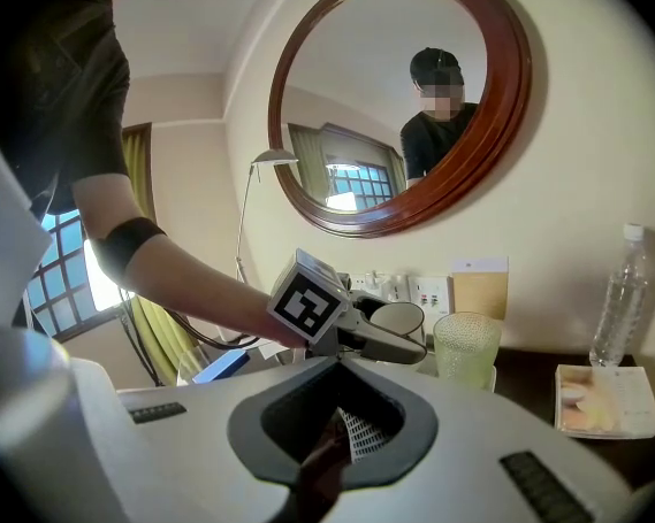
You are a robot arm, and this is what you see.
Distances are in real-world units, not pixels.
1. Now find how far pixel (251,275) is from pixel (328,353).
That's roughly 1.266 m.
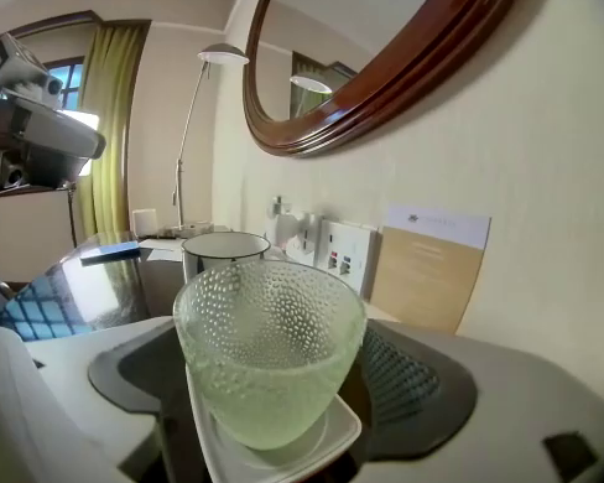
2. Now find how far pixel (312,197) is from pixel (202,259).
That's roughly 0.216 m.
